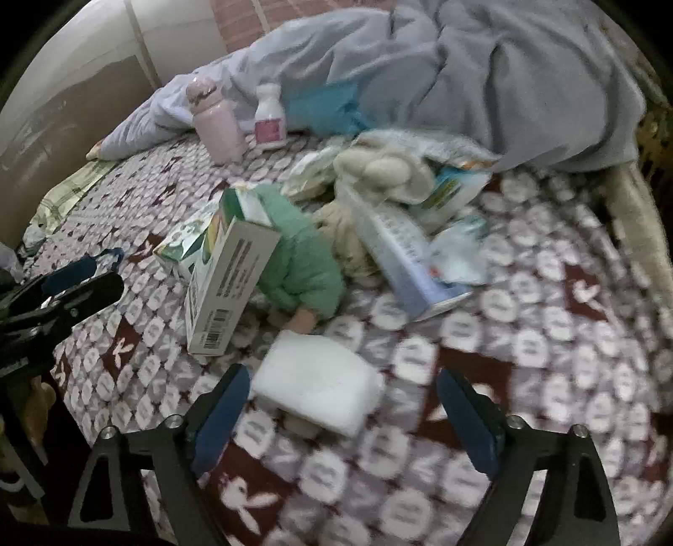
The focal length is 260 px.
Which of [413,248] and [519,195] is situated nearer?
[413,248]

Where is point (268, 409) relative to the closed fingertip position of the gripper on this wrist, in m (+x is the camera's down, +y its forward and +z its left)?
(0.031, 0.013, 0.043)

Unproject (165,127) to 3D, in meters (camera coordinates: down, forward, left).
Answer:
(-0.515, 0.527, 0.527)

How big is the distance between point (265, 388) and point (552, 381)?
163 mm

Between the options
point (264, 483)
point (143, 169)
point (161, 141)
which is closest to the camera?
point (264, 483)

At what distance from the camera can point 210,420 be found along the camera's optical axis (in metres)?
0.070

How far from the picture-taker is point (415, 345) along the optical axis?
0.486ft

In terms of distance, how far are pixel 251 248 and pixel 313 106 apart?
6.78 inches

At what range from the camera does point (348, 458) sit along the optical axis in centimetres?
11.6

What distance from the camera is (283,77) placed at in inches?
10.62

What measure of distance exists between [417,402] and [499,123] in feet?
0.840

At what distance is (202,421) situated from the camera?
0.218 feet

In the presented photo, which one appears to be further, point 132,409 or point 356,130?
point 356,130

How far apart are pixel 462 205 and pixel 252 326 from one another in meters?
0.181

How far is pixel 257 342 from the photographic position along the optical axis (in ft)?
0.569

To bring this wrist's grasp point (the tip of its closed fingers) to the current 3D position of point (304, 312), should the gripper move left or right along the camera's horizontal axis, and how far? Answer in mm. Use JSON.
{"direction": "left", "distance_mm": 22}

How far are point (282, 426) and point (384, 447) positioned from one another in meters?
0.059

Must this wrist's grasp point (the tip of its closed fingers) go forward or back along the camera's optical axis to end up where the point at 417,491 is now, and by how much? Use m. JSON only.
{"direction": "back", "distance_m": 0.032}

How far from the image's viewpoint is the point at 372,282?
0.185 meters

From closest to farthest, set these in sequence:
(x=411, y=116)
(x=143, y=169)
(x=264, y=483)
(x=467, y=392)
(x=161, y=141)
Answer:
1. (x=467, y=392)
2. (x=264, y=483)
3. (x=411, y=116)
4. (x=143, y=169)
5. (x=161, y=141)

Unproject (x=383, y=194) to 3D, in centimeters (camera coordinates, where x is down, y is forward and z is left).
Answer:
(-6.6, 15.5, -2.9)

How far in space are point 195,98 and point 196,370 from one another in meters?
0.379

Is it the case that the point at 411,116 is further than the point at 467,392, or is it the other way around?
the point at 411,116

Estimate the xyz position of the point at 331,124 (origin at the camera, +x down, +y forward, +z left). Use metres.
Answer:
(-0.176, 0.221, 0.007)

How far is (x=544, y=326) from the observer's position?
0.129 metres

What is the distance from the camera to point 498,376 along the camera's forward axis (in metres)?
0.121

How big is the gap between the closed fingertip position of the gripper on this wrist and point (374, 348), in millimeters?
33
